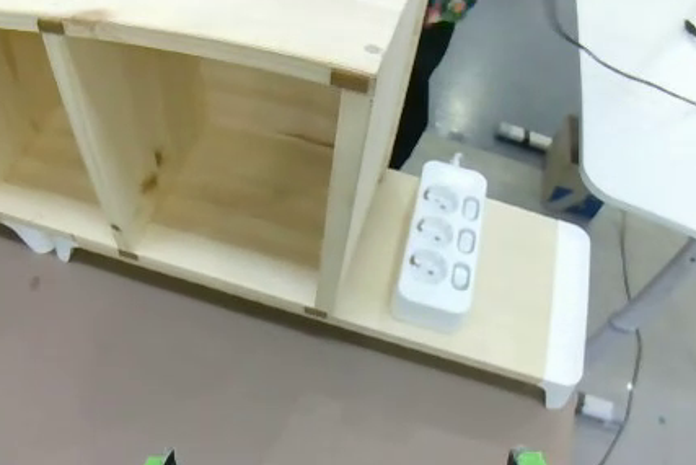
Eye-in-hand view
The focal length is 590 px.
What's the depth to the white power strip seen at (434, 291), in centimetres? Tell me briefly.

Looking through the camera, the white power strip seen at (434, 291) is about 52.2 centimetres away.

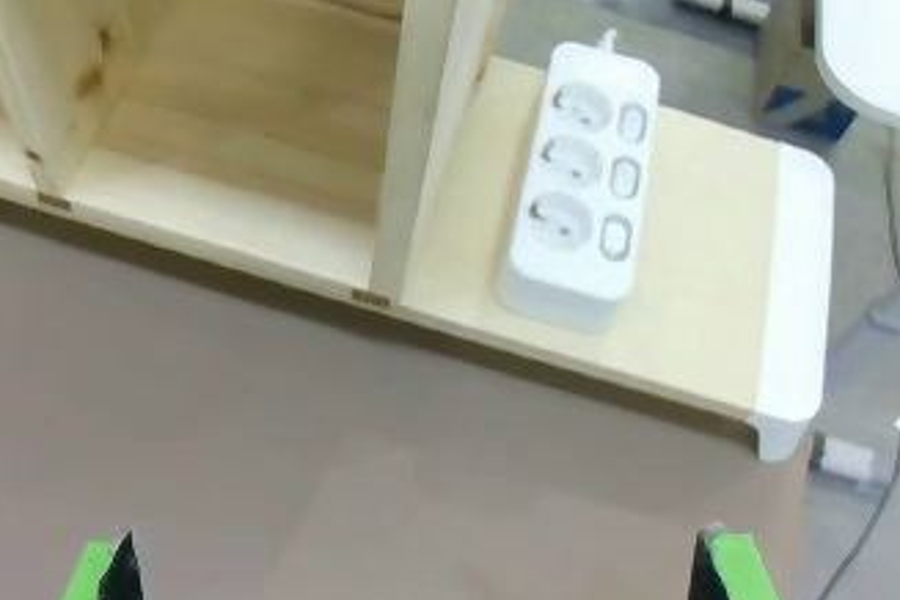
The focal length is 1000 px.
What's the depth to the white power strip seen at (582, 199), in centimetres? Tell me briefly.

Looking through the camera, the white power strip seen at (582, 199) is about 54.4 centimetres away.

